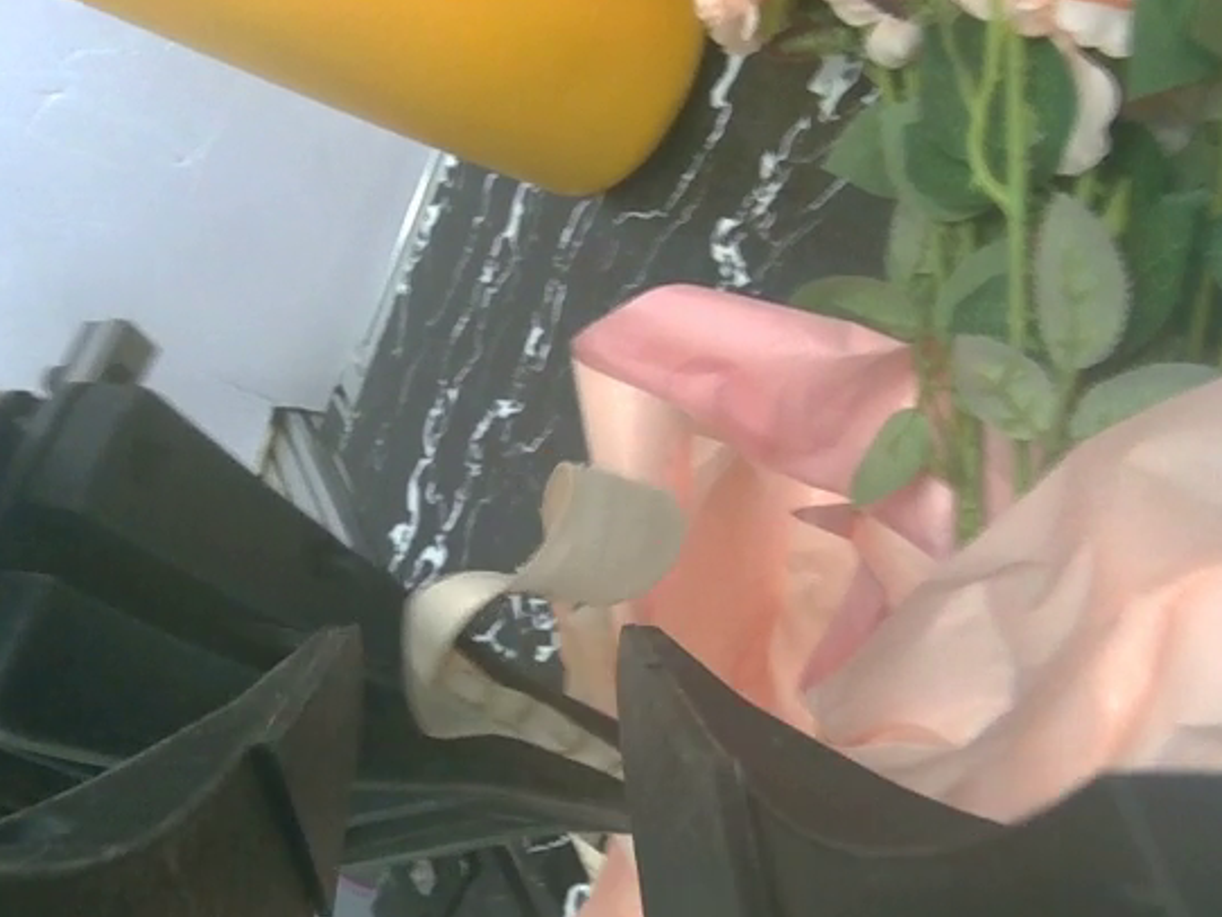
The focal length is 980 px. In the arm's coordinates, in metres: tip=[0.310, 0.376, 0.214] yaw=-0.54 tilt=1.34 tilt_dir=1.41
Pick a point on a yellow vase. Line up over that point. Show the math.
Yellow vase: at (522, 66)
Where the gripper would land: (828, 669)
Offset right in the picture ≈ -0.130 m
Offset up in the picture ≈ 0.239 m
Picture right, in the arm's axes = (cos(yaw), sin(yaw)) = (cos(-0.54), sin(-0.54)) = (0.858, -0.514)
Picture up, in the arm's axes = (-sin(yaw), cos(yaw)) = (0.514, 0.858)
Move = offset right * picture right + offset up * picture up = -0.130 * (0.858, -0.514) + 0.239 * (0.514, 0.858) = (0.011, 0.272) m
New position = tip + move = (0.310, 0.376) + (0.011, 0.272) = (0.321, 0.648) m
Distance to move = sqrt(0.011^2 + 0.272^2) = 0.272 m
Lined up to begin with (within 0.02 m)? 0.272 >= 0.02, so no
